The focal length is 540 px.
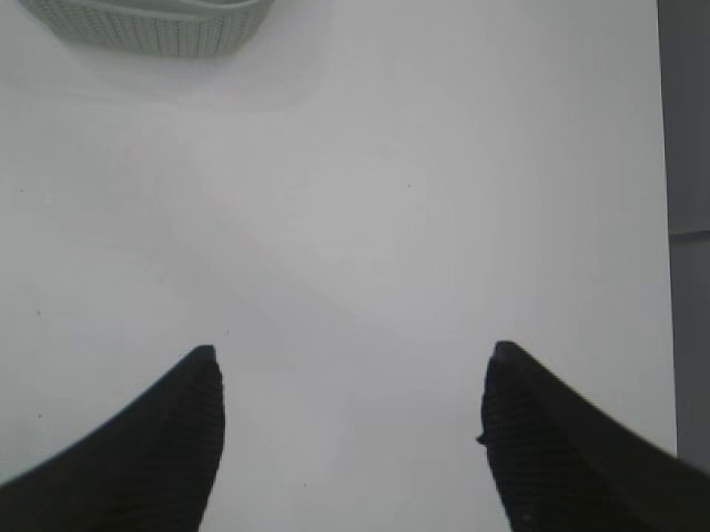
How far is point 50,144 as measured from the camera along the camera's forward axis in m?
0.319

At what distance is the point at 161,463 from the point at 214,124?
0.957ft

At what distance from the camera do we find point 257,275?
1.128 ft

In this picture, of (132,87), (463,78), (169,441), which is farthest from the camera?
(463,78)

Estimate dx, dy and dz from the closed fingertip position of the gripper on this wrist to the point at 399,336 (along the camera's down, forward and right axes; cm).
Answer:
(3.6, 24.6, 3.0)

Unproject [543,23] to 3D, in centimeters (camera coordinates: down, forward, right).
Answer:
(-17.4, 43.1, 14.6)

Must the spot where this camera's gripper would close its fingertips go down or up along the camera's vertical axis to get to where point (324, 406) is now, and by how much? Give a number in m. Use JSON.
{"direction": "down", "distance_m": 0.077}

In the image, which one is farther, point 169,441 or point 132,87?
point 132,87

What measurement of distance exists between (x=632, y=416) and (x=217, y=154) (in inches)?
14.07

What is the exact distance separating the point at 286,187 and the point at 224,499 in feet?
0.634

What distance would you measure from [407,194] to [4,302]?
0.252 m

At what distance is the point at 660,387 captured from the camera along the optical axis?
424mm

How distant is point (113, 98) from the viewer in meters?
0.332

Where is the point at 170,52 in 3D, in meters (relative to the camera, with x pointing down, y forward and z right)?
(-0.116, 0.329, -0.112)

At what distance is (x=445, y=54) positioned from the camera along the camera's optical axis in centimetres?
40.3

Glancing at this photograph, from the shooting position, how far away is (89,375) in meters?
0.311

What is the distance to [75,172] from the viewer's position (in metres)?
0.322

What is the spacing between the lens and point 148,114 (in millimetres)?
337

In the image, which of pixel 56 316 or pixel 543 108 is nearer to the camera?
pixel 56 316

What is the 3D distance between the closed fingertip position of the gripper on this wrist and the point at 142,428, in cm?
4.9

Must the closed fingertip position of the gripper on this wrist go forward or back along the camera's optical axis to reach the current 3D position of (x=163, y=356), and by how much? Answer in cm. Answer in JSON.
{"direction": "forward", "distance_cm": 20.2}

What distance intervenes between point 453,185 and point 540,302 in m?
0.109

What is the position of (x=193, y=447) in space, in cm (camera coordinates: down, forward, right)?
(3.6, 9.9, -2.9)

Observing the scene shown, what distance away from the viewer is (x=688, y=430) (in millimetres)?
601

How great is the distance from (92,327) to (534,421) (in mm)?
287

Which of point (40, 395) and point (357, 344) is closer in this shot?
point (40, 395)

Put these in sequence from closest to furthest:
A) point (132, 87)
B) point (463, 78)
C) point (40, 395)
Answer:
point (40, 395), point (132, 87), point (463, 78)
